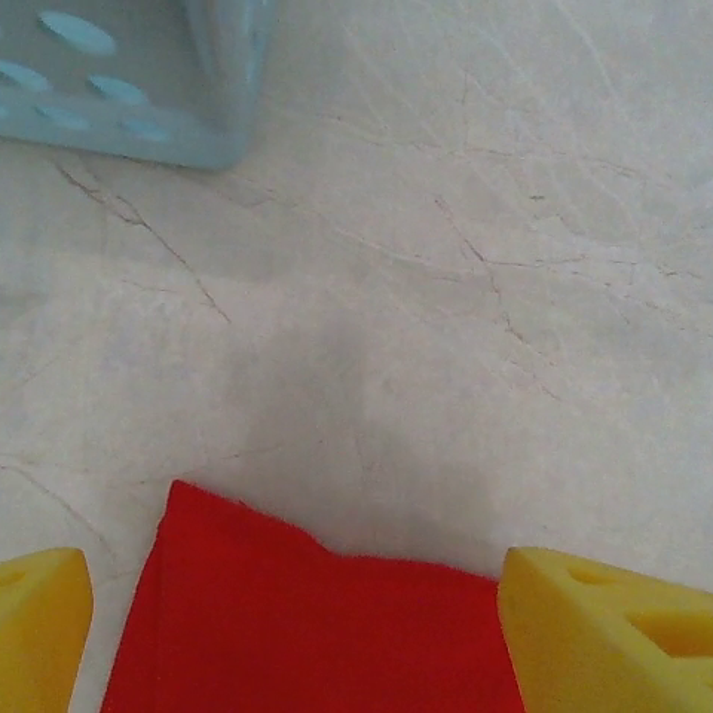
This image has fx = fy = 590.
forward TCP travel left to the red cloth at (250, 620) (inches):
0.6
